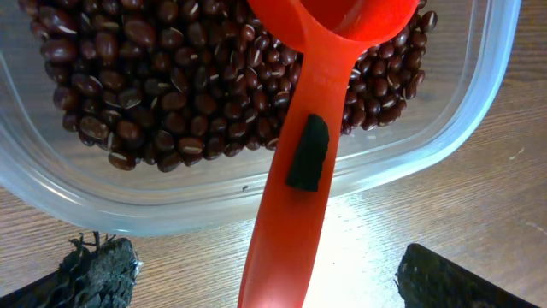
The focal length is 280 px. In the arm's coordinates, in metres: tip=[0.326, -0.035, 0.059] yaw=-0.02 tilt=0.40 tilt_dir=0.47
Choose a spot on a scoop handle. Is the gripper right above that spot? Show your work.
Scoop handle: pixel (291, 212)
Going straight down, the gripper lands at: (270, 255)
Gap right in the image ~ -0.002 m
Gap up in the image ~ 0.026 m
Image right, in the arm's axes = (cos(yaw), sin(yaw)) = (cos(-0.02), sin(-0.02)) = (1.000, -0.020)
Image up, in the arm's axes = (-sin(yaw), cos(yaw)) = (0.020, 1.000)
Move = gap right * image right + gap up * image up = -0.002 * (1.000, -0.020) + 0.026 * (0.020, 1.000) = (-0.001, 0.026) m
Target = tip + move = (0.326, -0.035) + (-0.001, 0.026) = (0.325, -0.009) m
Length of the move = sqrt((-0.001)**2 + 0.026**2) = 0.026 m
Lined up (within 0.02 m)? 0.026 >= 0.02, so no
